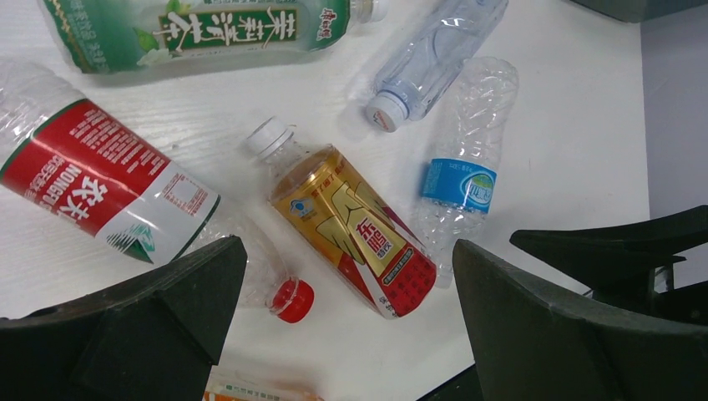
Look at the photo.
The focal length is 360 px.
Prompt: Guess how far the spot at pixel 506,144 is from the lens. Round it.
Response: Roughly 43 centimetres

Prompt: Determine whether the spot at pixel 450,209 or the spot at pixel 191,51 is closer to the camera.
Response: The spot at pixel 191,51

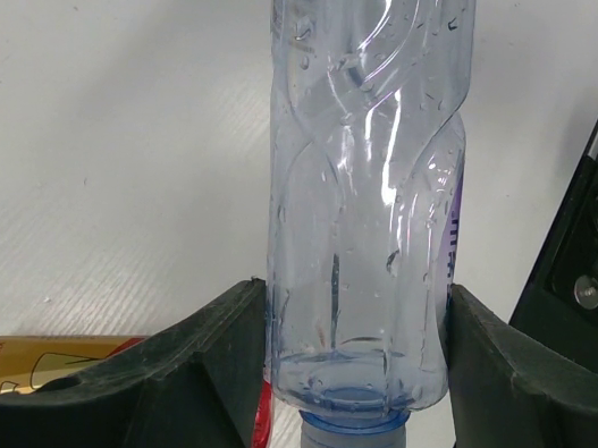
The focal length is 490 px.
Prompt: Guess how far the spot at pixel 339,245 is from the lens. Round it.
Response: Roughly 12 centimetres

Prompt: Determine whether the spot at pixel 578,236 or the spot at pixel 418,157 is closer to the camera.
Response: The spot at pixel 418,157

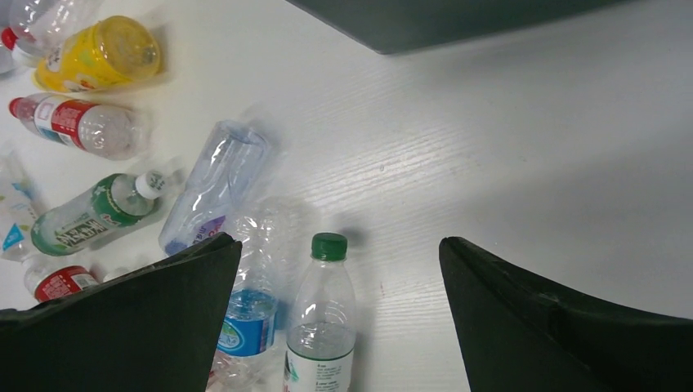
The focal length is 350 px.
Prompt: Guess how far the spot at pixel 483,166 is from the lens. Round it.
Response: Roughly 29 centimetres

